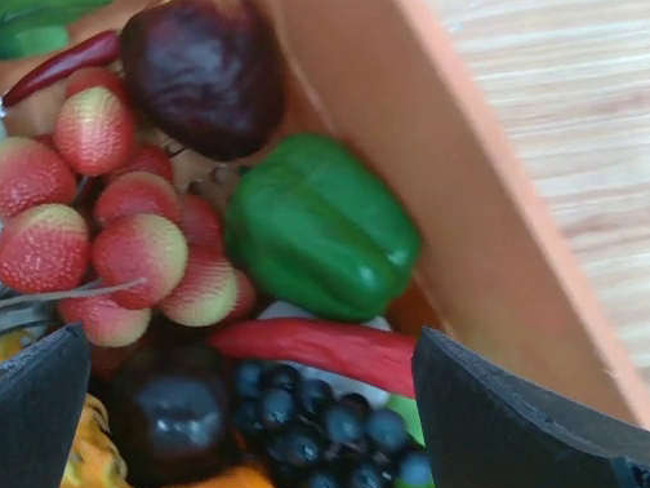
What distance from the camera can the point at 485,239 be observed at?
0.695 feet

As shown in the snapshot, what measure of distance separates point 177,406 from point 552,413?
0.17m

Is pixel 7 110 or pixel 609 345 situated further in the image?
pixel 7 110

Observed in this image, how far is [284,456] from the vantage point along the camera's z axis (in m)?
0.23

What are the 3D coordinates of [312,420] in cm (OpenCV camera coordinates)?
(-0.6, 7.6, 23.7)

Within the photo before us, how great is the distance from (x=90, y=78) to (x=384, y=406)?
20.9 cm

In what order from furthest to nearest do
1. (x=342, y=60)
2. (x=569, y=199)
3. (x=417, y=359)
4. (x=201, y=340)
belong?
(x=569, y=199), (x=201, y=340), (x=342, y=60), (x=417, y=359)

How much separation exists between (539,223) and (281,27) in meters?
0.16

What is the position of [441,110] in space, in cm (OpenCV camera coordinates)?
(3.8, -4.4, 19.2)

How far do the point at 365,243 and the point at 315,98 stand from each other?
3.33 inches

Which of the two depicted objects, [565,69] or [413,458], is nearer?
[413,458]

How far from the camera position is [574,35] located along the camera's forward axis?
0.38 meters

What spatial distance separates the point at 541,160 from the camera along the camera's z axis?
0.37 metres

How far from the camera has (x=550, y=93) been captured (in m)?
0.37

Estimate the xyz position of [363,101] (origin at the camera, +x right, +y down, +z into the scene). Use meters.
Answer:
(0.015, -0.059, 0.238)

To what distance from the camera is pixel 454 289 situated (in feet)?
0.85

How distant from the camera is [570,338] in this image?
0.20 m

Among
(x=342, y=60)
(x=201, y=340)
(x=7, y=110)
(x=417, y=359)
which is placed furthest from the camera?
(x=7, y=110)

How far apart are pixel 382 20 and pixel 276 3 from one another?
0.275 ft

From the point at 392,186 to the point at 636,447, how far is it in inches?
7.43

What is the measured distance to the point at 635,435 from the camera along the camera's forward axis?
0.09 m

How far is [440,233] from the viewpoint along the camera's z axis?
0.793ft

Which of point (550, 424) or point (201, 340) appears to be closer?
point (550, 424)
